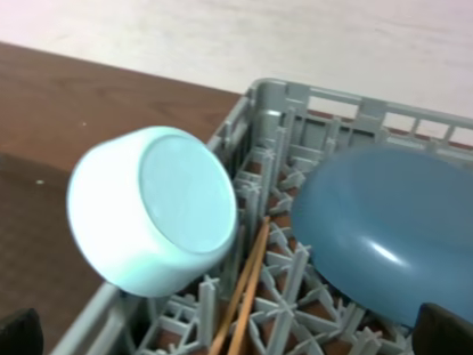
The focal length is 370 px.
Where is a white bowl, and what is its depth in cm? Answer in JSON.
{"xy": [152, 201], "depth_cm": 21.6}
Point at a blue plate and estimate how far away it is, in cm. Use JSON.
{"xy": [417, 236], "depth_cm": 26.1}
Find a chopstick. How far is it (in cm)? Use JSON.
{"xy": [258, 249], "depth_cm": 36.1}
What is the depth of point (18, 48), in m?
0.762
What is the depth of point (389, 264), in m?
0.255
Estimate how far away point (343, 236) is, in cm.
27.3
